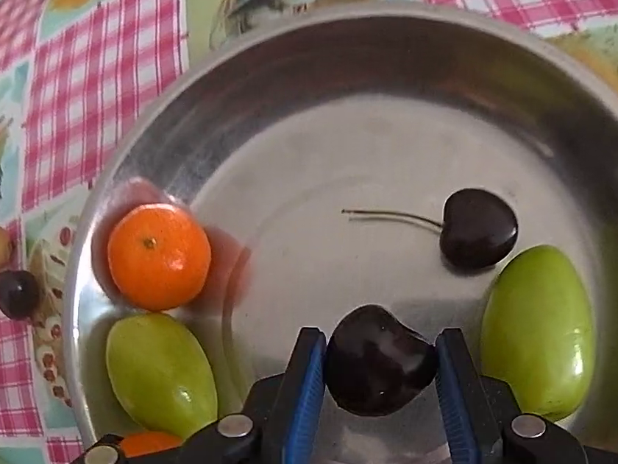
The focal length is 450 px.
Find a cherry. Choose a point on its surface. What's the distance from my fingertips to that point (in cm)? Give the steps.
Where the fingertips would meet: pixel (379, 346), depth ≈ 12.9 cm
Cherry: pixel (381, 362), depth ≈ 10.8 cm
Ahead = object depth - fingertip depth = 10.8 - 12.9 = -2.1 cm
Right of the fingertips ≈ 0.0 cm
Down from the fingertips ≈ -0.2 cm
Distance = sqrt(ahead^2 + right^2 + down^2) = sqrt((-2.1)^2 + 0.0^2 + (-0.2)^2) = 2.1 cm
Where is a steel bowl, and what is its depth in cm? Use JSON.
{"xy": [294, 116], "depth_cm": 18.2}
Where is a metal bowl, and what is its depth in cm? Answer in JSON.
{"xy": [294, 57], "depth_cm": 16.9}
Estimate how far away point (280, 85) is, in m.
0.176
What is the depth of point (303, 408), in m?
0.087
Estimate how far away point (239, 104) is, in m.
0.176
